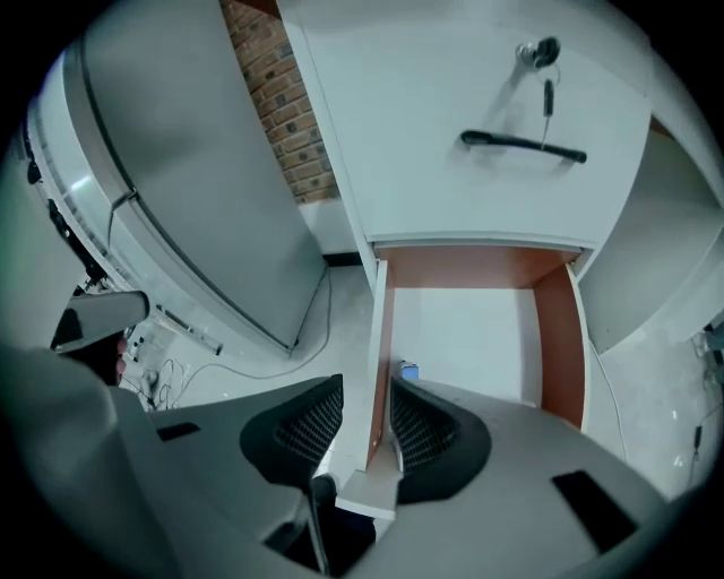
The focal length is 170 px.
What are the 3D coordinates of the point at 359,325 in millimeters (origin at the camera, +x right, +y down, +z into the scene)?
(-21, 136, 728)

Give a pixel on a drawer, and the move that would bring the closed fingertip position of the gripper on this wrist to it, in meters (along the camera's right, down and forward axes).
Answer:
(466, 331), offset (0.181, 0.012, 0.155)

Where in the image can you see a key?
[545,59]

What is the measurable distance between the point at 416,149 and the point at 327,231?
2.531 ft

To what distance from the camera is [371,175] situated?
14.0 cm

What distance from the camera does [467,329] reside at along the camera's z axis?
0.263 metres

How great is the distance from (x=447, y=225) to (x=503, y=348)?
0.762 feet

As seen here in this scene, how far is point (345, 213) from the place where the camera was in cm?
74.4

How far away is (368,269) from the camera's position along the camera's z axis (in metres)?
0.234

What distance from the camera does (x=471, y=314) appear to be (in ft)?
0.887

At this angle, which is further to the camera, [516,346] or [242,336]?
[242,336]

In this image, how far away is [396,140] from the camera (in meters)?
0.112

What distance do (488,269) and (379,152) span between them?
0.223 m

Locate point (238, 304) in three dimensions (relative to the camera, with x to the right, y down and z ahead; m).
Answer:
(-0.362, 0.032, 0.427)

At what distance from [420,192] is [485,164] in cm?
6.5

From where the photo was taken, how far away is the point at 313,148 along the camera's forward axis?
0.551 meters

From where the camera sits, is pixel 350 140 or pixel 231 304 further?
pixel 231 304

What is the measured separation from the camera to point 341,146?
12.3 cm

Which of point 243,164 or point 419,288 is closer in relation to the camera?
point 419,288

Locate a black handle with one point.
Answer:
(522, 145)
